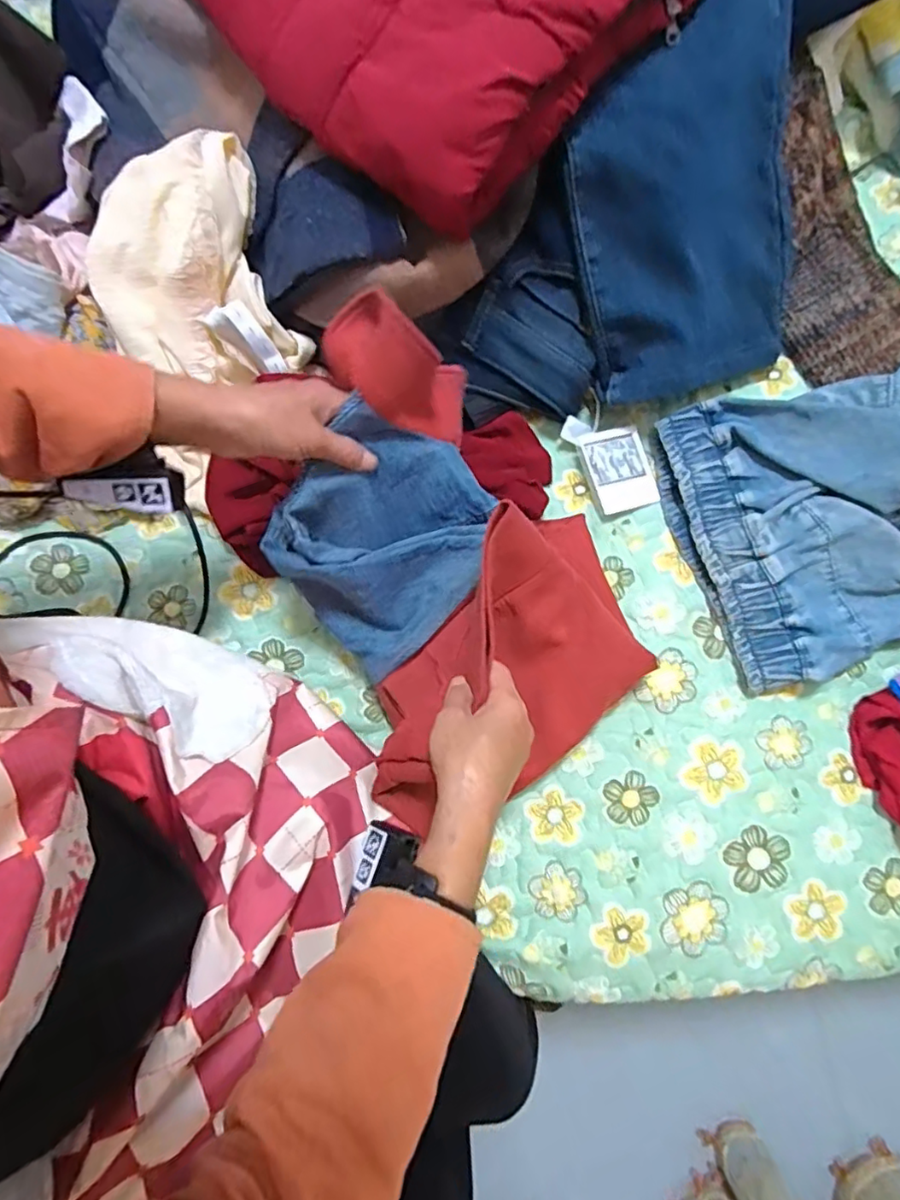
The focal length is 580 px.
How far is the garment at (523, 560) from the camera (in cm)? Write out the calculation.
Opposite edges: (325, 330), (548, 772)
Real size ≈ 38.1 cm
Apparent size = √((548 − 325)² + (772 − 330)²) = 495 px
Depth = focal length × real size / apparent size = 580 × 38.1 / 495 = 44.6 cm
